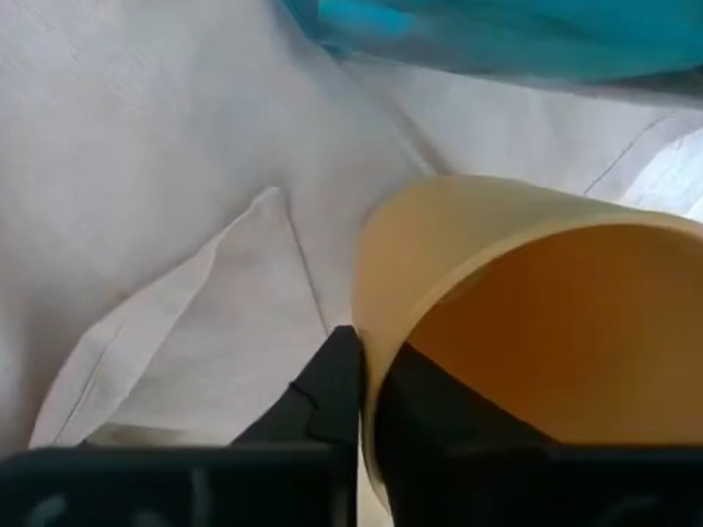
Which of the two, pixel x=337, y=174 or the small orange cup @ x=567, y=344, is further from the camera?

pixel x=337, y=174

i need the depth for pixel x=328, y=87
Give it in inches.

approx. 6.3 inches

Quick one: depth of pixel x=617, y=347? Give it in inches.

approx. 5.0 inches

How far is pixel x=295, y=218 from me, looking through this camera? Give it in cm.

approx. 16.9 centimeters

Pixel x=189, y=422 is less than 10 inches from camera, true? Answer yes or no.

yes

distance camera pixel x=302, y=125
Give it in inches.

approx. 6.3 inches

